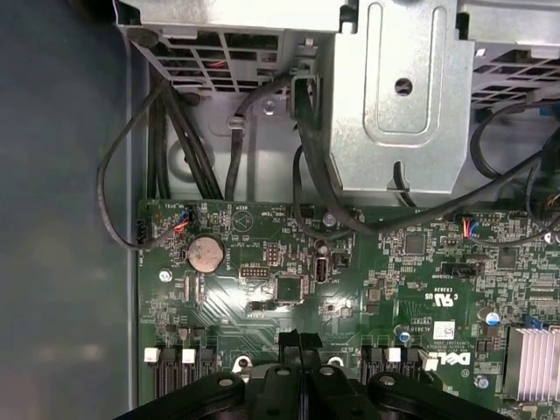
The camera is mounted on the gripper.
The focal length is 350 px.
depth from camera for the spot at x=498, y=201
I need it in cm.
22.0 centimeters
What's the depth to the spot at x=66, y=105? I need it in cm.
13.4 centimeters
In terms of distance from the camera, does the spot at x=54, y=208 exceed the spot at x=445, y=357?
no
distance from camera to the spot at x=241, y=187? I need it in cm.
21.8 centimeters
What depth does the camera see the spot at x=554, y=135 at? I need it in cm.
16.2 centimeters
